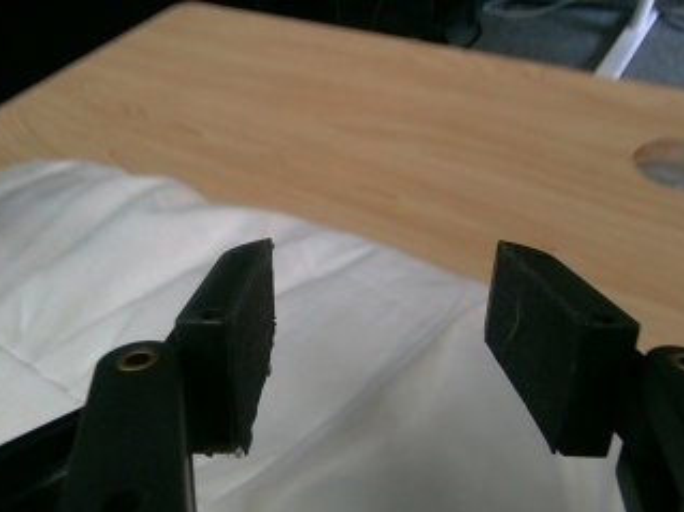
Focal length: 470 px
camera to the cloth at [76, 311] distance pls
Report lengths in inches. ~10.2 in.
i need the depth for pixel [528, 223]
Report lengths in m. ~0.270 m.
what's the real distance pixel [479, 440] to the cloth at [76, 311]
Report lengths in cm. ~22.2 cm.
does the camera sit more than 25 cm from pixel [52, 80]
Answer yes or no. Yes.
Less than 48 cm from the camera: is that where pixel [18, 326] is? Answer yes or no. Yes.
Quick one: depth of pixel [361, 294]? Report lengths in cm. ~24.8 cm.
